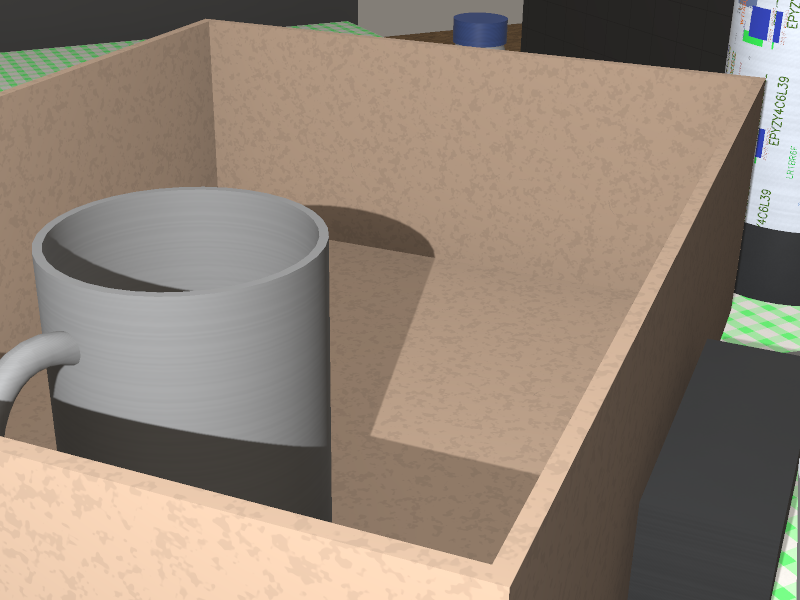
### Quick one: depth of the mug near (190,353)?
about 33.3 cm

### Check: the spot at (796,429) nearer than 20 cm to camera?
nope

### What's the distance to the spot at (77,51) from the camera position?
about 108.2 cm

### From the camera, how far is the spot at (183,474)?
about 34.9 cm

### What depth would a depth sensor at the camera report for the spot at (54,508)?
about 24.6 cm

